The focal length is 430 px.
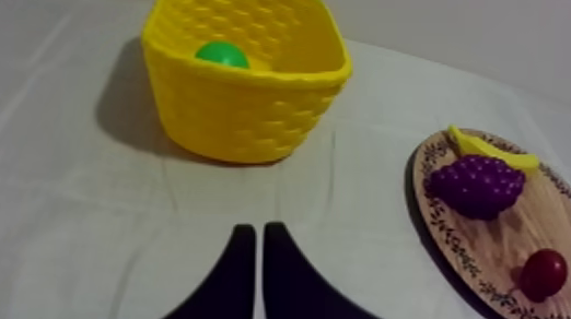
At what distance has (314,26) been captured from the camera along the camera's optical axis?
482 mm

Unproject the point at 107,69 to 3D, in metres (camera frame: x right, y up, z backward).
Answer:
(-0.214, 0.109, -0.472)

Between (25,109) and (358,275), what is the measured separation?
36.9 centimetres

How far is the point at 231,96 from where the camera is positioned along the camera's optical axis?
335 millimetres

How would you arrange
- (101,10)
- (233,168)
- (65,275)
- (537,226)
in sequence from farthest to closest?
(101,10) > (537,226) > (233,168) > (65,275)

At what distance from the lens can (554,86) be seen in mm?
808

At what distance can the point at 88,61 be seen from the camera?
47.5 centimetres

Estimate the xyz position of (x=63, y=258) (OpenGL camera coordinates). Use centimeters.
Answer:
(-16.6, -7.6, -28.2)

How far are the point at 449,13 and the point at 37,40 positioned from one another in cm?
67.2

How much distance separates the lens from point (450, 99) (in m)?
0.65

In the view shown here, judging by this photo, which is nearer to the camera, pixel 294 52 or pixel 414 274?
pixel 414 274

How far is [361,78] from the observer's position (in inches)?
24.41

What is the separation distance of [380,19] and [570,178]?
0.43 m

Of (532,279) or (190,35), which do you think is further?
(190,35)

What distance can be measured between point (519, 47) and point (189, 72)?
28.02 inches

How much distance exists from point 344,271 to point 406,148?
221 millimetres

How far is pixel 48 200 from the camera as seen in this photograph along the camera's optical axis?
0.31 metres

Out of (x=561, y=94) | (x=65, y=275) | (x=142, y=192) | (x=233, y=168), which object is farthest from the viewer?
(x=561, y=94)

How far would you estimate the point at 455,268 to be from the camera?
0.36 meters

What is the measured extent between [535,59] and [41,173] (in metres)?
0.89

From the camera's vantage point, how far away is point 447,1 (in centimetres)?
67.7

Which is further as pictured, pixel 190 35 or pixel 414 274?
pixel 190 35

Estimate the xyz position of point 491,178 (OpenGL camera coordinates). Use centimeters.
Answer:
(22.5, -2.2, -42.2)
